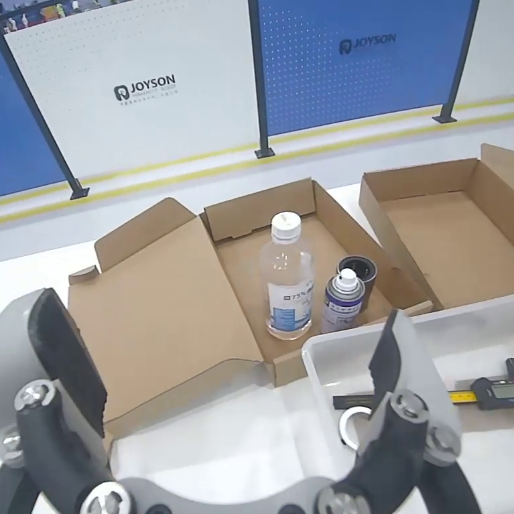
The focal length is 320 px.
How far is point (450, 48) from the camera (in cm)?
209.3
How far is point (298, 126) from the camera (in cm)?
240.5
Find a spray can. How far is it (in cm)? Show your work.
Position in the image: (342, 302)
Endpoints: (325, 299), (361, 303)
Apparent size = sqrt((361 - 325)^2 + (303 - 299)^2) = 36 px
True size: about 4.1 cm
Depth = focal length * true size / apparent size = 320 * 4.1 / 36 = 36.4 cm
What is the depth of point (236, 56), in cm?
200.9
